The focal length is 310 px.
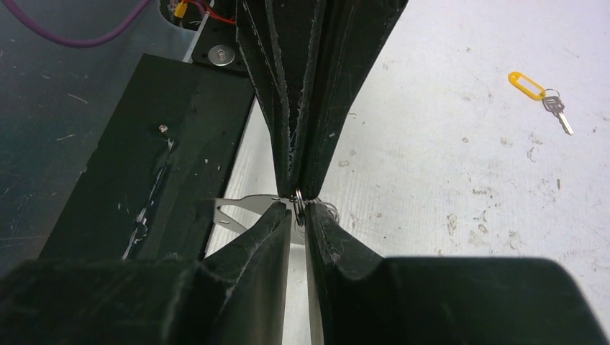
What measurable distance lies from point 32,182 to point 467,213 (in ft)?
1.399

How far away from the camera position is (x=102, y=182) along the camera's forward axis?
296 mm

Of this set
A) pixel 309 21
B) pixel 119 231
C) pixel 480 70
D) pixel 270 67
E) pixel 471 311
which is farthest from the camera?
pixel 480 70

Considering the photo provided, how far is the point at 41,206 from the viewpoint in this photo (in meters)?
0.284

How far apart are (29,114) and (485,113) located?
49.9cm

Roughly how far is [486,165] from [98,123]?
1.359ft

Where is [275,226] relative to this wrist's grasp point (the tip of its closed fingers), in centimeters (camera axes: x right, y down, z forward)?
(-0.6, 0.1, -3.9)

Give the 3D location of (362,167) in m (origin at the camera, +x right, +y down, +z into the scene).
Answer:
(0.063, -0.004, 0.327)

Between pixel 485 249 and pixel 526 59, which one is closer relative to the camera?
pixel 485 249

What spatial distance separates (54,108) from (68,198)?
10.4 centimetres

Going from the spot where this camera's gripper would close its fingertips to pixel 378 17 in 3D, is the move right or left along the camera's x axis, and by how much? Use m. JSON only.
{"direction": "right", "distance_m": 0.025}

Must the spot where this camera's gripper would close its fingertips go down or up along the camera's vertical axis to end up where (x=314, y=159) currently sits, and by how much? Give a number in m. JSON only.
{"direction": "up", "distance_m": 0.023}

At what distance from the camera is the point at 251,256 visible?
8.3 cm

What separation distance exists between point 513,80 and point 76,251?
51.4cm

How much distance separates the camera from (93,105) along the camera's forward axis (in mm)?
326

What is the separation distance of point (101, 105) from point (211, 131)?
121 mm

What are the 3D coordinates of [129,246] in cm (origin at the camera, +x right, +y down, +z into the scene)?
(-15.4, 6.6, 27.7)

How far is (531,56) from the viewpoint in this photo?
40.8 cm

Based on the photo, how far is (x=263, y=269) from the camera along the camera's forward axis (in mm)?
85

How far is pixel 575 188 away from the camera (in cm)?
33.8

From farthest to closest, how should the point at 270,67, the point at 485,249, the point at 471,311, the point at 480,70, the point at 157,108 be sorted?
the point at 480,70
the point at 157,108
the point at 485,249
the point at 270,67
the point at 471,311

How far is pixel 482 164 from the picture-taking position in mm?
340

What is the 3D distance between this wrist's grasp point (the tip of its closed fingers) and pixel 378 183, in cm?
19.0

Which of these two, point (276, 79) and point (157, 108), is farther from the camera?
point (157, 108)

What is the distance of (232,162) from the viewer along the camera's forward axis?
0.317m

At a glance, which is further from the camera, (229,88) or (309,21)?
(229,88)

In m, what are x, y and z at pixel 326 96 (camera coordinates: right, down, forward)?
(0.008, -0.025, 0.102)
